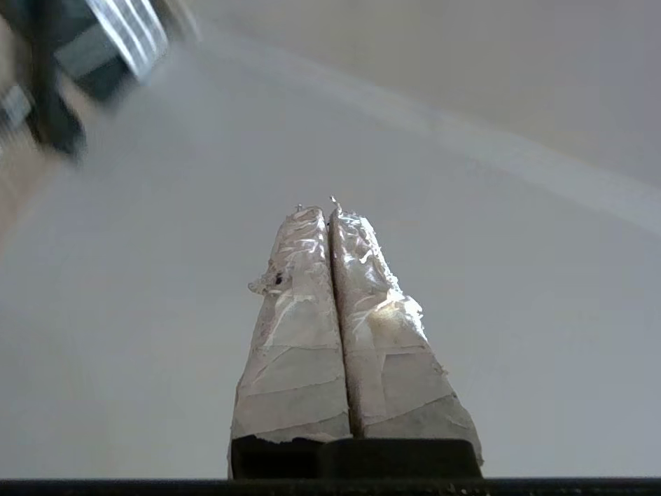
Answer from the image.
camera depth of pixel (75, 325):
0.558m
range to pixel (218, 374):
0.519m
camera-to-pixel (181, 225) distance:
0.577m
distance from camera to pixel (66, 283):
0.577m
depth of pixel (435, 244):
0.528m
